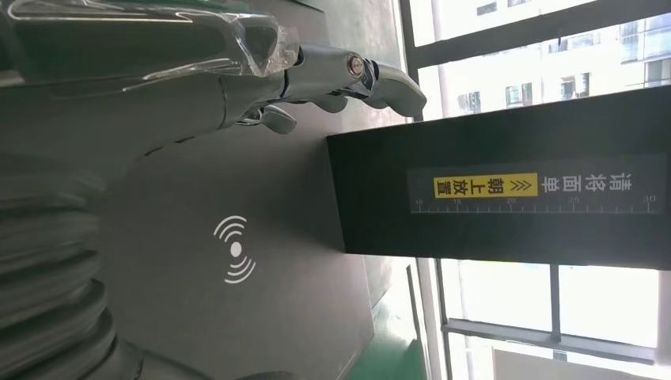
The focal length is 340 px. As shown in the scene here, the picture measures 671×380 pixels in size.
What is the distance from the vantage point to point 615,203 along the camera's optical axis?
0.26 m

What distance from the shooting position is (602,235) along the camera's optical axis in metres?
0.27

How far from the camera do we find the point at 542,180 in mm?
288

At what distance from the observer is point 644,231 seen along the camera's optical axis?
258 millimetres

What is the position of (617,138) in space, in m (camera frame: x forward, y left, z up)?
(0.256, -0.213, 0.042)

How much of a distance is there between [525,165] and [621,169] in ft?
0.21

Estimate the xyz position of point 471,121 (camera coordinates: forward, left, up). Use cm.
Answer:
(30.9, -12.2, 6.5)

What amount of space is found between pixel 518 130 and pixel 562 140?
1.32 inches

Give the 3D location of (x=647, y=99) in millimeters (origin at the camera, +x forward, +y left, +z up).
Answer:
(244, -224, 68)

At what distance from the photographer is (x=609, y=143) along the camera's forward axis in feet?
0.85

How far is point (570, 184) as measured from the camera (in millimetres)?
277

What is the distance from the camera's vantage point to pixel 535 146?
28.6 centimetres

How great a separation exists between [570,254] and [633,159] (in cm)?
8.8

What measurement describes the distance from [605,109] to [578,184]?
0.06m

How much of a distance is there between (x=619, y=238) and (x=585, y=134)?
0.09 metres

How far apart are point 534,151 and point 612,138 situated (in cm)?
5.2

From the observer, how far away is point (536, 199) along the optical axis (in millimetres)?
293

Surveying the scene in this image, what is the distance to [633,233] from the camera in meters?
0.26
